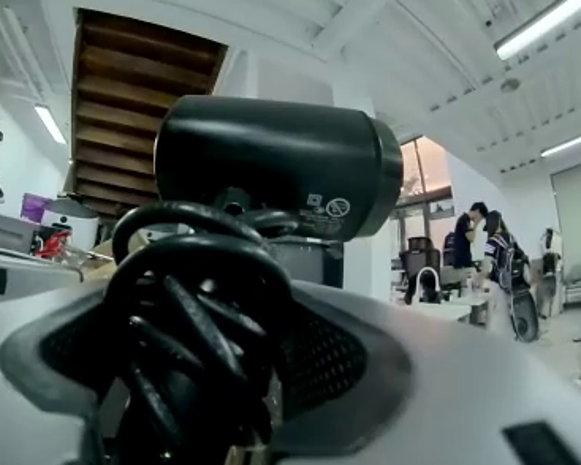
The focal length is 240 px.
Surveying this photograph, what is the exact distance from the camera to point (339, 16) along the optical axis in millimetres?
1382

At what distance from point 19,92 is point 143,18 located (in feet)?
7.314

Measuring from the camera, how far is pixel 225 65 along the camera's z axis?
1768mm

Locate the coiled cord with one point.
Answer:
(186, 355)

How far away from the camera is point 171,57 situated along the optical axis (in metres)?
1.411

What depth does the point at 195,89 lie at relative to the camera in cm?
168.4

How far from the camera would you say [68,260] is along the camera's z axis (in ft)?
2.624

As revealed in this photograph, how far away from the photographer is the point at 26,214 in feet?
2.681

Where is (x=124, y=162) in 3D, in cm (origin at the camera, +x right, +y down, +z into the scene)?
(-173.5, -68.9, 202.4)

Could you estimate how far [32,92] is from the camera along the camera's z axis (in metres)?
1.291

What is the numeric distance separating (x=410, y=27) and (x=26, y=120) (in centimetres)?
475.0

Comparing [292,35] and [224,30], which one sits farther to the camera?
[292,35]

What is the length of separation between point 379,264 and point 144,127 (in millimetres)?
2224

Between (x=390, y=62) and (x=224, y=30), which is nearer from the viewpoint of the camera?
(x=224, y=30)

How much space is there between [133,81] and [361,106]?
6.432ft

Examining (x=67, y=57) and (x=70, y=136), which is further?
(x=70, y=136)

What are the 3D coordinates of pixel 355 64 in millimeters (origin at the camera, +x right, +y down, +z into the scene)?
(681, -1430, 1863)

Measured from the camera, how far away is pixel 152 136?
1979 millimetres
